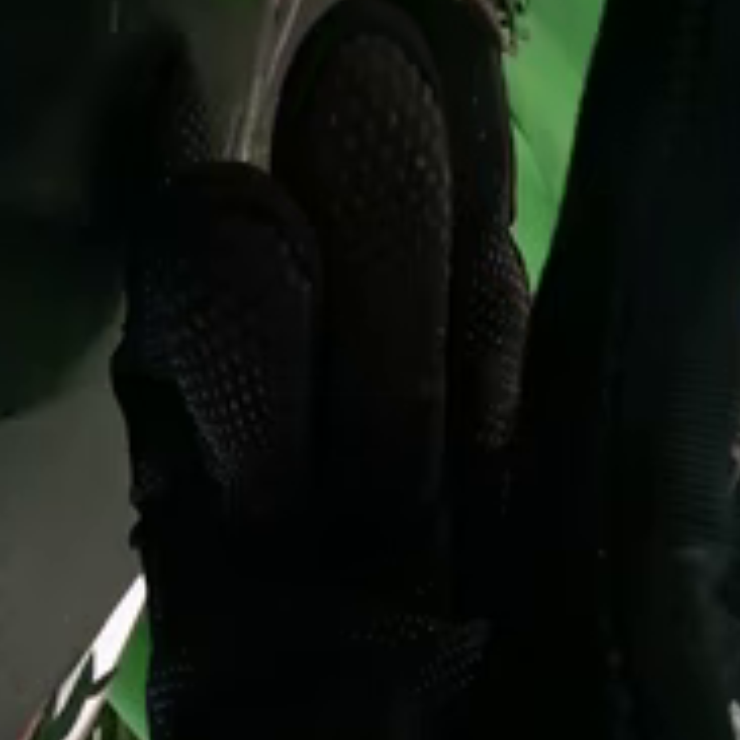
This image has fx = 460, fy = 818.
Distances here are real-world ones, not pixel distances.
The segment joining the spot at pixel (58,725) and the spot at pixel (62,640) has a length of 77 millimetres.
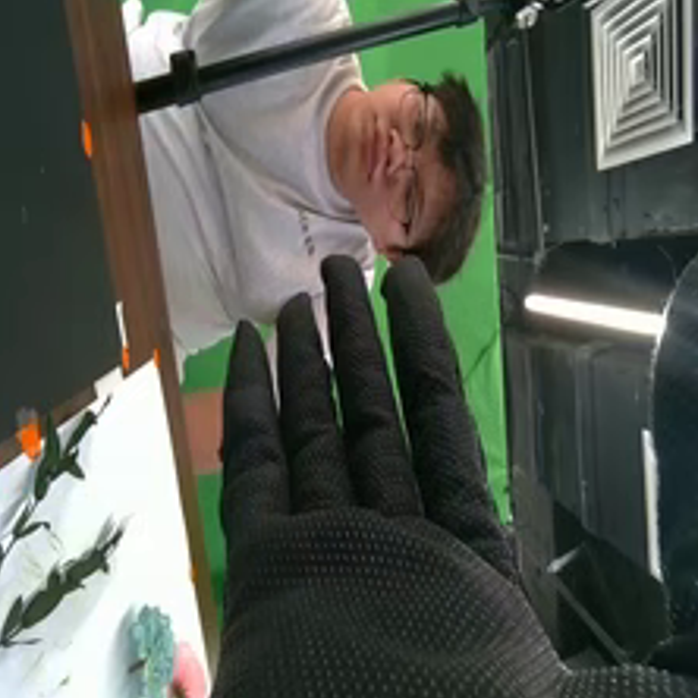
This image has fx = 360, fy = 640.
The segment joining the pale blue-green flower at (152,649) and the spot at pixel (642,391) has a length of 2167 millimetres.
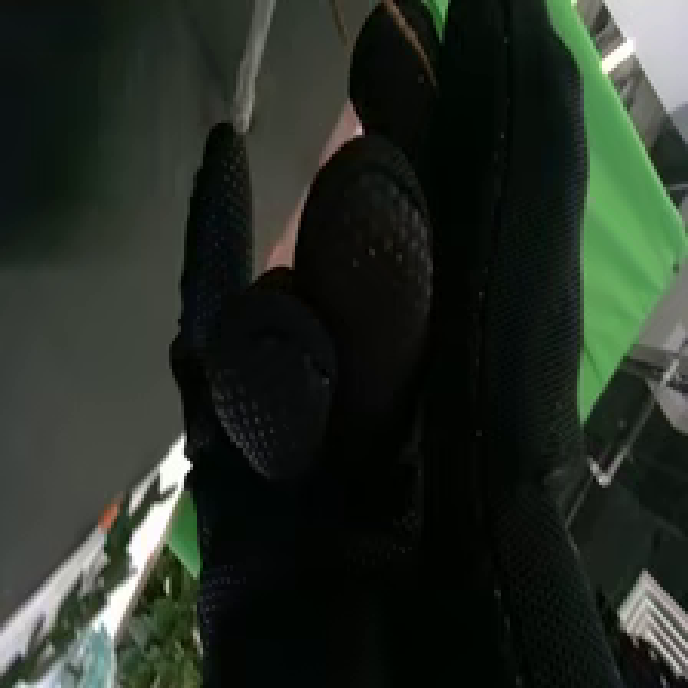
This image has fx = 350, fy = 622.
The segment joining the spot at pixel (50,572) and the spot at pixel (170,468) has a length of 129 millimetres.
